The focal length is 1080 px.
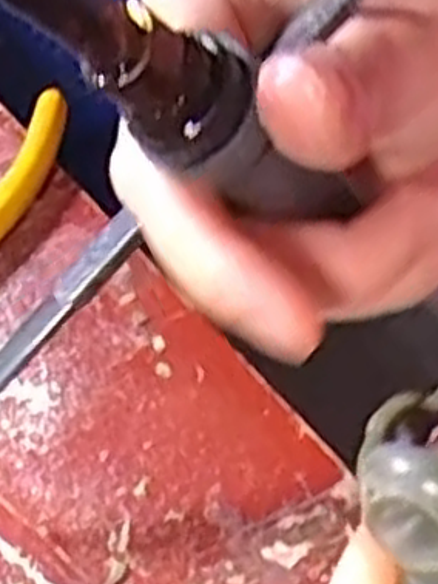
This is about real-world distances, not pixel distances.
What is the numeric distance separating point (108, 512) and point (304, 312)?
72 millimetres

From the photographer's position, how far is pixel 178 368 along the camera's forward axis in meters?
0.25

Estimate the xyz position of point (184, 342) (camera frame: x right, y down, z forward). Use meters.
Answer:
(-0.008, 0.012, 0.258)

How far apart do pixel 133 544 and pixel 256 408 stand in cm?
4.5

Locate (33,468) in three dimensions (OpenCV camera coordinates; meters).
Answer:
(-0.041, 0.039, 0.232)

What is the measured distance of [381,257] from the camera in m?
0.20

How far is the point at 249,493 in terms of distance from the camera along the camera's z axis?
9.03 inches

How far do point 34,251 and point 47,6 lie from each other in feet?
5.23

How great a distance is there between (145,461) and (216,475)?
0.052ft

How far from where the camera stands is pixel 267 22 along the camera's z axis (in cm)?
20.7

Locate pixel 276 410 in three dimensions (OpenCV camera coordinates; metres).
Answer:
(0.013, 0.027, 0.245)

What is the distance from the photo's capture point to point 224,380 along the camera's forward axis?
25.0 cm

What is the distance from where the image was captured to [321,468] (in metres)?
0.23

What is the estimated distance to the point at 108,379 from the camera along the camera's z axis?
9.88 inches

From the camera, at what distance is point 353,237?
0.20 meters

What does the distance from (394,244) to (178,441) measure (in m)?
0.07

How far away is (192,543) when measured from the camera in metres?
0.22

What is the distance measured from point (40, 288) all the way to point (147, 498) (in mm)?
68
